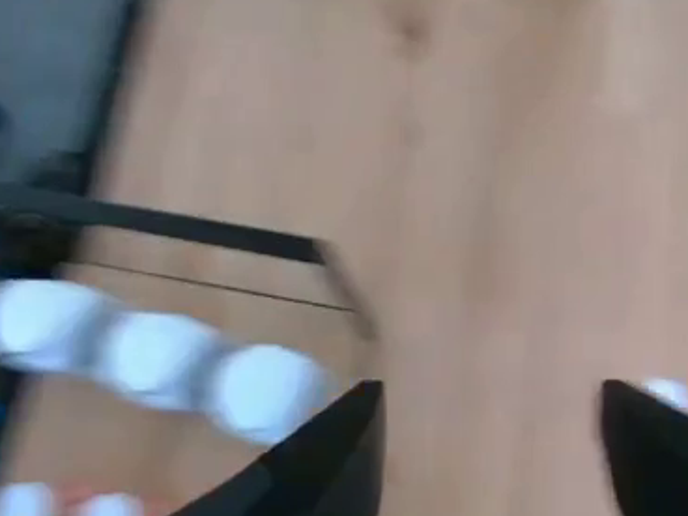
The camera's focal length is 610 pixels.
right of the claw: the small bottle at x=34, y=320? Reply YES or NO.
NO
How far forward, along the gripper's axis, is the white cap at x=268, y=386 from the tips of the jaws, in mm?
169 millimeters
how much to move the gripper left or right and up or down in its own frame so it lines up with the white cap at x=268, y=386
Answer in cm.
9.0 centimeters to the left, 8.4 centimeters down
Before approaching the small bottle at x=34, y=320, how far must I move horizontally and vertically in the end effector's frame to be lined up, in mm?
213 millimeters to the left, 59 millimeters down
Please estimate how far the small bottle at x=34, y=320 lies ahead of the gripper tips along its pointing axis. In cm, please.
19.1 centimeters
